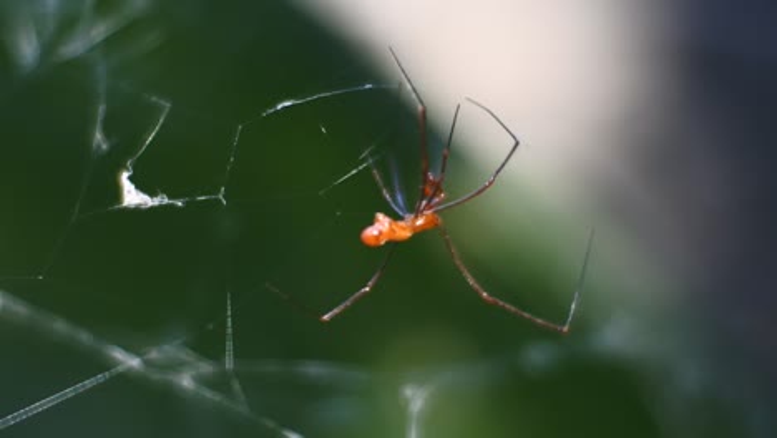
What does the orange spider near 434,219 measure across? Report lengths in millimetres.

My estimate is 15 millimetres.

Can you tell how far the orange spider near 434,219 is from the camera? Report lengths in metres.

0.073 metres.

